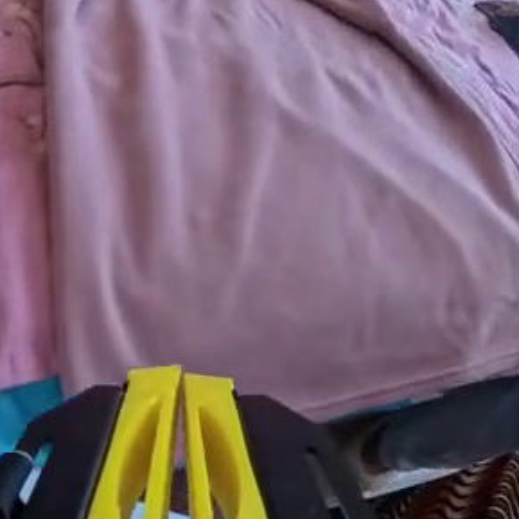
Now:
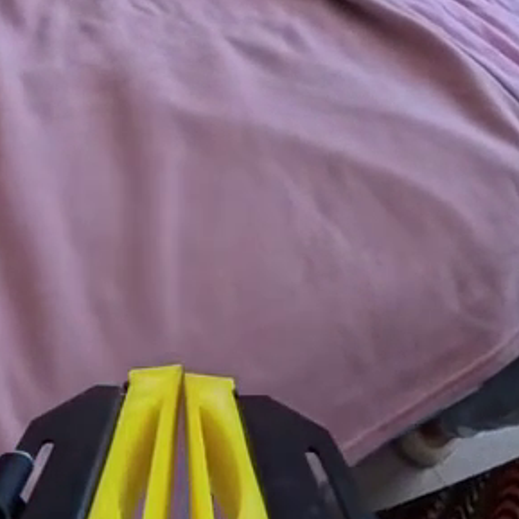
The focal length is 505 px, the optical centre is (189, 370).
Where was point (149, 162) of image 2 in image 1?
[252, 136]
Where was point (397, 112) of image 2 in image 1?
[437, 167]
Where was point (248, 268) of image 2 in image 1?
[307, 236]
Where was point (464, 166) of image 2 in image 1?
[475, 222]
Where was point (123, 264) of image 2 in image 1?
[218, 200]
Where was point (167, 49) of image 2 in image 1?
[278, 59]
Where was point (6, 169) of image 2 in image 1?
[139, 100]
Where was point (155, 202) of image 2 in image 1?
[251, 165]
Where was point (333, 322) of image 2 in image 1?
[355, 296]
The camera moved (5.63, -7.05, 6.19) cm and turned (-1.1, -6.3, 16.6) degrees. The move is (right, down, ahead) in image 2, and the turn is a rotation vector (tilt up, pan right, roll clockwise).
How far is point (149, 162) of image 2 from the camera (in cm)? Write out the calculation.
Same point in image 1: (252, 136)
Lens distortion: too large to triangulate
Depth by eye: about 28.9 cm
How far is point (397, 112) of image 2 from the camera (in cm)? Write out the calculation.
Same point in image 1: (437, 167)
Lens distortion: too large to triangulate
Depth by eye: about 32.2 cm
